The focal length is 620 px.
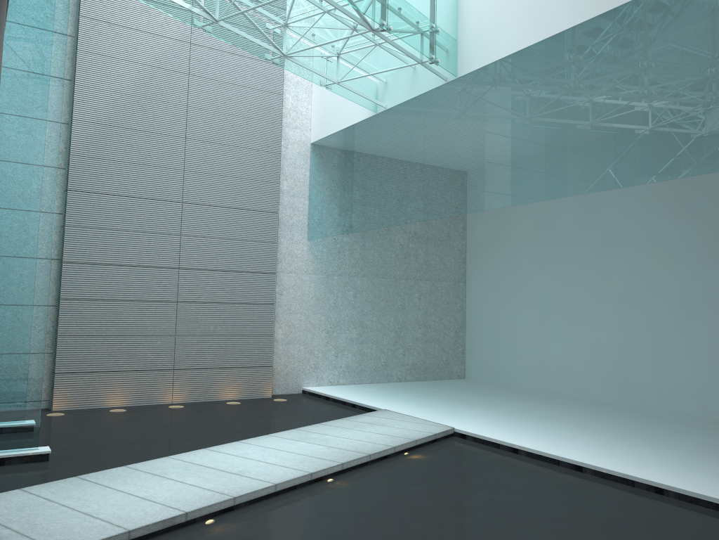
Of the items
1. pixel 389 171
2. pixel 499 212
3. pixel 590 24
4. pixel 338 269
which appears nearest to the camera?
pixel 590 24

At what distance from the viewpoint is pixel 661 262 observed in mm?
5730

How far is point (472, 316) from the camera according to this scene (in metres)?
7.81

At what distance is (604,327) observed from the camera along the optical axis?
6.19 m

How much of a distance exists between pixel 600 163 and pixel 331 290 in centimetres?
378

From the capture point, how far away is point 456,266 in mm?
7880

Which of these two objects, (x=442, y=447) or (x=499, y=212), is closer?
(x=442, y=447)

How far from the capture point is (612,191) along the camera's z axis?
6.22m

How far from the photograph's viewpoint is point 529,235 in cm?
710

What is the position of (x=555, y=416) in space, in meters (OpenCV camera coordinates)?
(1.63, 1.40, 5.17)

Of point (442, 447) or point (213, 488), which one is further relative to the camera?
point (442, 447)

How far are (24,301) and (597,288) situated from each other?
511cm

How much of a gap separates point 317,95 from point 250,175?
1.26 metres

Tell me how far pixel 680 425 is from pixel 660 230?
180 centimetres

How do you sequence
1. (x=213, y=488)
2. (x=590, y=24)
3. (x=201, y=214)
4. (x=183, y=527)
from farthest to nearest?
(x=201, y=214) > (x=590, y=24) > (x=213, y=488) > (x=183, y=527)

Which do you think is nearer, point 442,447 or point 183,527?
point 183,527

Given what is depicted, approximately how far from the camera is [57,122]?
3.77 metres

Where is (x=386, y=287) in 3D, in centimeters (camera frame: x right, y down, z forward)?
(32, 46, 729)

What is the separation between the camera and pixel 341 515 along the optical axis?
2.78 m

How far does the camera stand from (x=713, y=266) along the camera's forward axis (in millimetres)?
5334

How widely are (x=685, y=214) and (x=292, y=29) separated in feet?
12.4

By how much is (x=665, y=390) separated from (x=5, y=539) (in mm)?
5264

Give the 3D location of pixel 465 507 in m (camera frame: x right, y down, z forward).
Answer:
(0.50, 1.22, 2.93)
